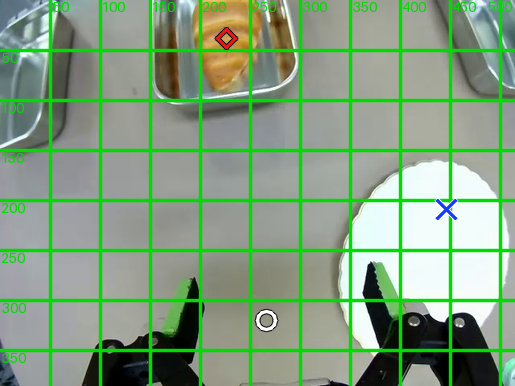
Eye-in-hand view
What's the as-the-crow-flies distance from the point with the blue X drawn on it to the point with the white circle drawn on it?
21.6 centimeters
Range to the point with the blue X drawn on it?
25.9 centimeters
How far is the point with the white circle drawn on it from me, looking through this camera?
27.5 centimeters
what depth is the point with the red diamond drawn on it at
22.0 centimeters
